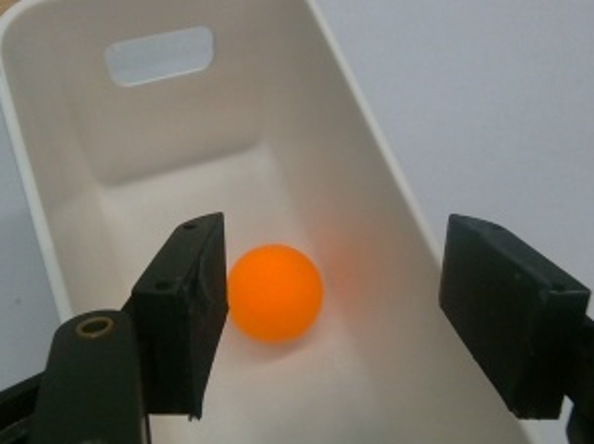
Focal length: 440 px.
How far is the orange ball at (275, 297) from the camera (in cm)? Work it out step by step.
Actual span ~ 4.2 cm
Opposite edges: (275, 245), (275, 344)
Apparent span = 344 - 245 = 99 px
Distance from the camera = focal length * actual span / apparent span = 440 * 4.2 / 99 = 18.7 cm
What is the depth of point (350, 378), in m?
0.20
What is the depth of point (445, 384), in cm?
13.7
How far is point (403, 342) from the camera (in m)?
0.15
